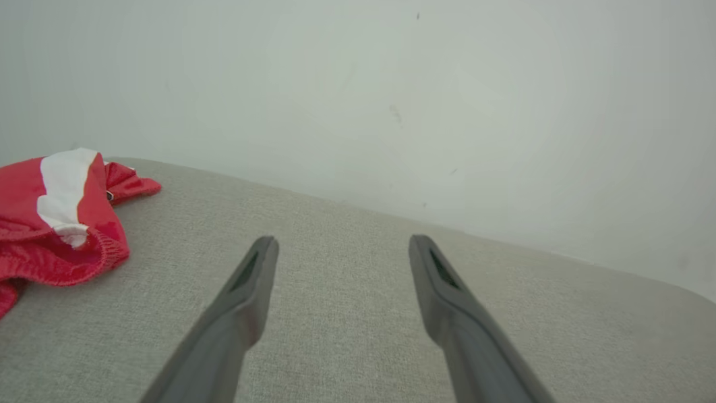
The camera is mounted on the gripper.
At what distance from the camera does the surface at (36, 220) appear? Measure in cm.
21.3 cm
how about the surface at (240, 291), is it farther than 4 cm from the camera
yes
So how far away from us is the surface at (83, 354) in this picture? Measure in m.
0.183 m
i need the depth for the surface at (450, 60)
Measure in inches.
23.7 in
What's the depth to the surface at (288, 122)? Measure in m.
0.632 m
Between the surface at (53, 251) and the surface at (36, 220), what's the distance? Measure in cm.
2.6 cm
